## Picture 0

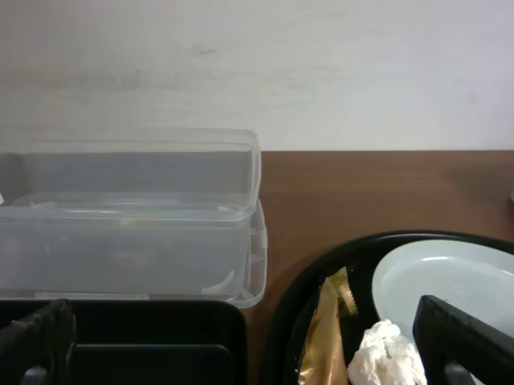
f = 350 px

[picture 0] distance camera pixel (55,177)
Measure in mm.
452 millimetres

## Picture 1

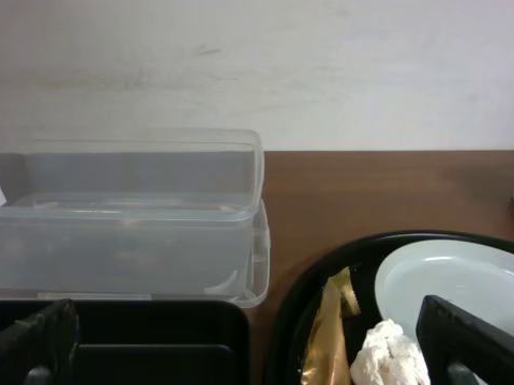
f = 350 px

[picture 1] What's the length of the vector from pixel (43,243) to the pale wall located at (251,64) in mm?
413 millimetres

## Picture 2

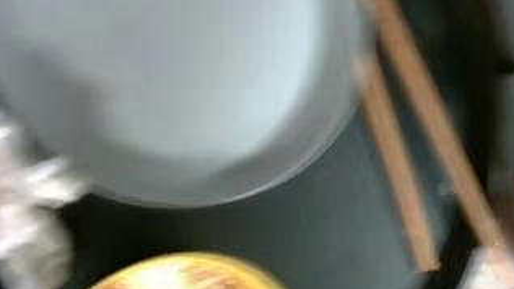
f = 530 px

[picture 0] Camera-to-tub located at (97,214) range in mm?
259 millimetres

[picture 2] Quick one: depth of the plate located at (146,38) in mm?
287 millimetres

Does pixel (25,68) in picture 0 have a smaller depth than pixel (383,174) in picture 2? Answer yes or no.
no

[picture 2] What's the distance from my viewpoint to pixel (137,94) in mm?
287 millimetres

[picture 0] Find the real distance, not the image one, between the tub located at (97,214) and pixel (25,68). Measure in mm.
441 millimetres

